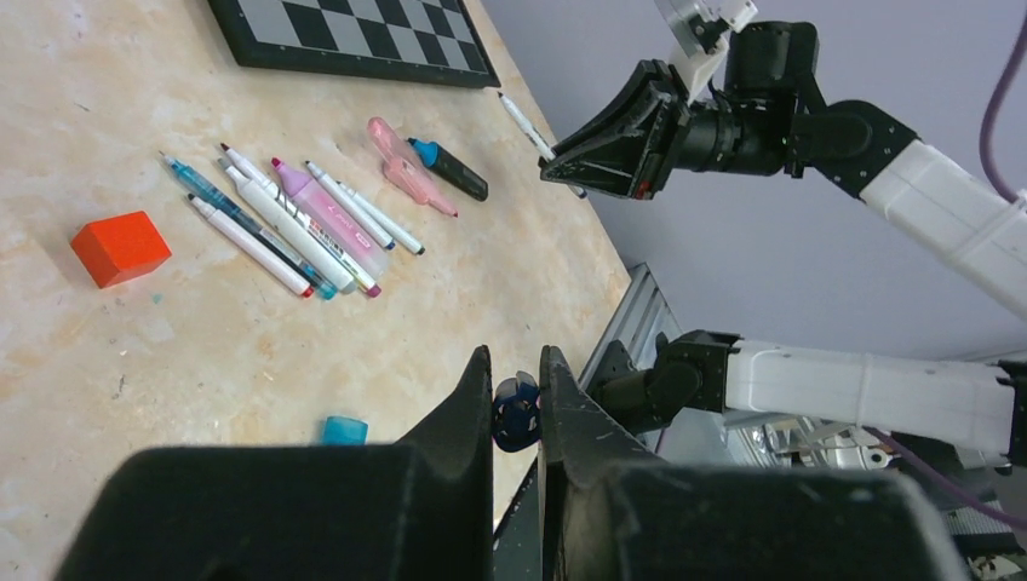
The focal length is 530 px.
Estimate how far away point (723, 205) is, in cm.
73.9
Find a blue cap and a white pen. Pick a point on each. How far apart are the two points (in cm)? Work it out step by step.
Blue cap: at (344, 429), depth ~ 31.0 cm
White pen: at (223, 223), depth ~ 29.7 cm
Offset across the image ~ 13.7 cm
Depth offset = 31.0 - 29.7 = 1.3 cm
Total distance = sqrt(offset across the image**2 + depth offset**2) = sqrt(13.7**2 + 1.3**2) = 13.8 cm
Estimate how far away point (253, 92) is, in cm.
35.1
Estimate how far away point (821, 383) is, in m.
0.436
